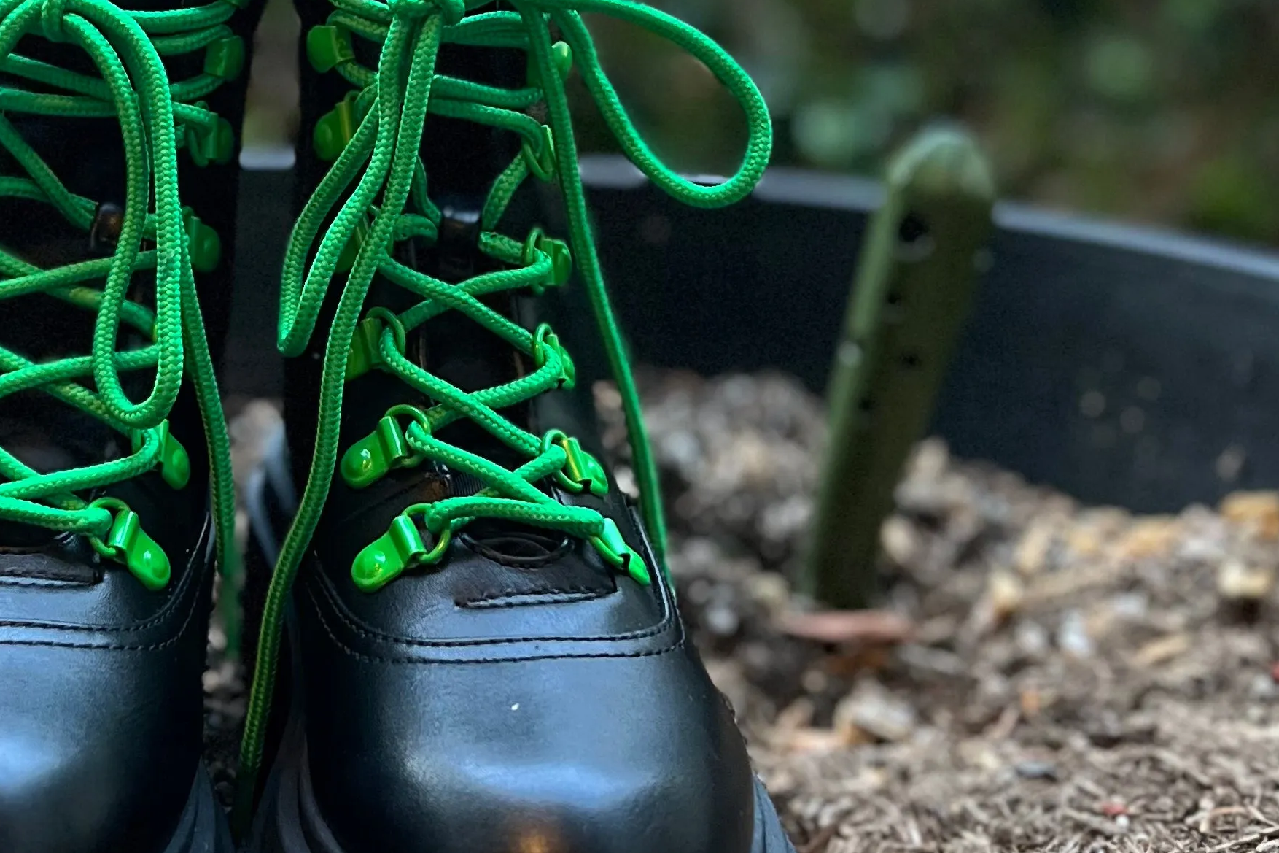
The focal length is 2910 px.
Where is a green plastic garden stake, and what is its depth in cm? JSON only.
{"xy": [895, 346], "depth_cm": 78.3}
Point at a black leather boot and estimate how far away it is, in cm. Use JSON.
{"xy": [7, 581], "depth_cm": 58.2}
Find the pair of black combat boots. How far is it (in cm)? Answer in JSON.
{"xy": [397, 581], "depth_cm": 59.7}
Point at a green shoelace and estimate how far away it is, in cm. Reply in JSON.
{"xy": [403, 213], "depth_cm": 63.9}
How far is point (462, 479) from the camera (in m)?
0.612
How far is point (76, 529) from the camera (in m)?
0.593
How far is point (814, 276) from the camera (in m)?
0.889
